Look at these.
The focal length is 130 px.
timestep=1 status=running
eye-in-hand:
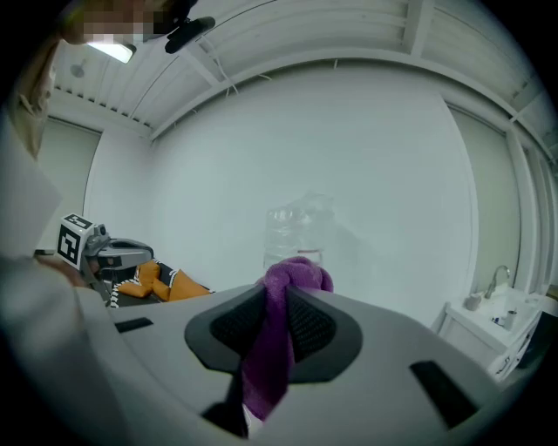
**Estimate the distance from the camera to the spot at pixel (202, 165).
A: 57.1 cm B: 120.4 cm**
B

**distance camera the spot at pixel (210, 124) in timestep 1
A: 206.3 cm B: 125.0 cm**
B

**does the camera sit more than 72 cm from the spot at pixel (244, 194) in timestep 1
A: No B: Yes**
B

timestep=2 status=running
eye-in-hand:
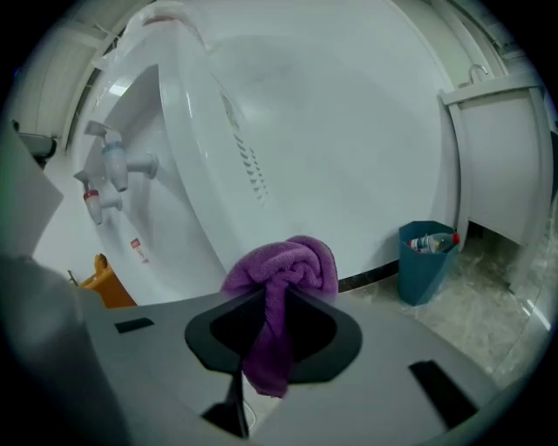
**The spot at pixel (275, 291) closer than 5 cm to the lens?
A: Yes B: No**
B

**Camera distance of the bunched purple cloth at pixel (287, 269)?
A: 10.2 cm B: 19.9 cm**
A

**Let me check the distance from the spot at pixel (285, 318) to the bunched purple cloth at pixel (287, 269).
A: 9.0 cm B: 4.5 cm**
B

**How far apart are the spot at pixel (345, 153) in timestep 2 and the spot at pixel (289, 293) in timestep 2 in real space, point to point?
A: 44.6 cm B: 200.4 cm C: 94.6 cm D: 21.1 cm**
A

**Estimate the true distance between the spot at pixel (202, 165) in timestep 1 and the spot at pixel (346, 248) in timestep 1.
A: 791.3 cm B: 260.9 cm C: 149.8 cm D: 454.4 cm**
C

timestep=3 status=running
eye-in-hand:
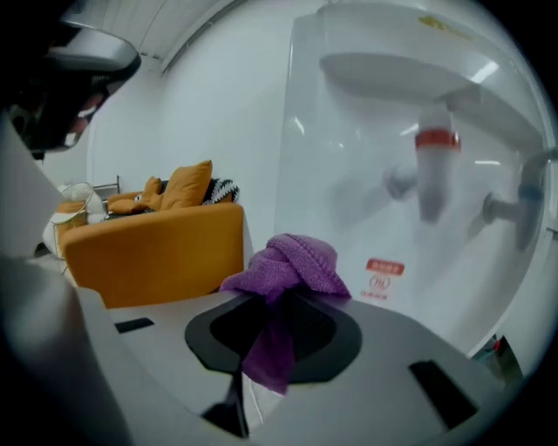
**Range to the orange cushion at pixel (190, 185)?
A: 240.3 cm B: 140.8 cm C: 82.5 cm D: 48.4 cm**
D

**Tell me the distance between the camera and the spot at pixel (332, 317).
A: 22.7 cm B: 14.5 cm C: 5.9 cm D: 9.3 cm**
C

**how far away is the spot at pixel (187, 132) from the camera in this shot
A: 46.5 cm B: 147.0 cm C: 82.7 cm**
C

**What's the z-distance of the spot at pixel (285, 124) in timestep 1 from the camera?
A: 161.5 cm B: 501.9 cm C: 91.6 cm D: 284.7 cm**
C

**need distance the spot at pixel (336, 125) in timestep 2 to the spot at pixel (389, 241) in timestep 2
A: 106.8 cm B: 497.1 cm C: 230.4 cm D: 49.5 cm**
D

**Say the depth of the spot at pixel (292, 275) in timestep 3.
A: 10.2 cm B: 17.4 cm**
A

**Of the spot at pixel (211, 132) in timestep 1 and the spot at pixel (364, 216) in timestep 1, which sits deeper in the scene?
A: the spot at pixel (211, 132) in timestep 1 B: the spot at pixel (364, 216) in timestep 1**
A

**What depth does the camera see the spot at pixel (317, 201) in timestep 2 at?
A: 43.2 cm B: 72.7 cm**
A

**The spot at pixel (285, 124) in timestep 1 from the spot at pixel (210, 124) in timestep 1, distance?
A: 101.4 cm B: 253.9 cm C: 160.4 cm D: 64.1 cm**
A

